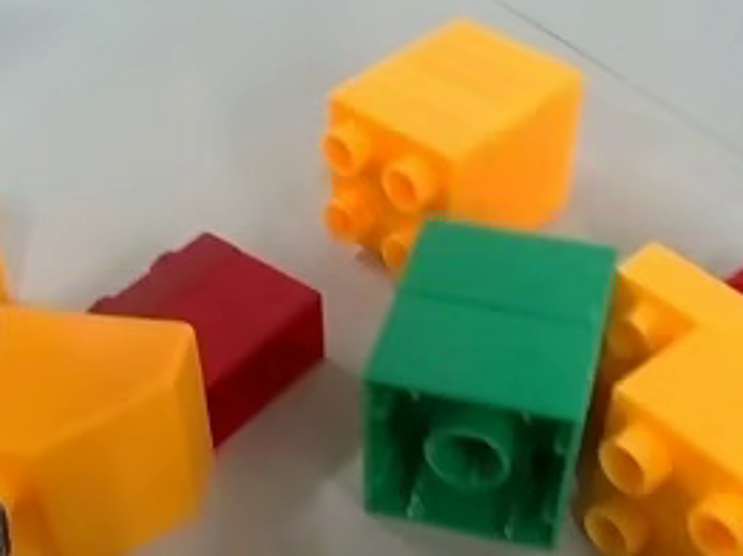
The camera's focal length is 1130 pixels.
<question>I'm curious how wide the green block at pixel column 483, row 361 is. In mm, please.</question>
<answer>30 mm.</answer>
<question>What's the real length of the green block at pixel column 483, row 361, longest dimension, in mm?</question>
<answer>45 mm.</answer>
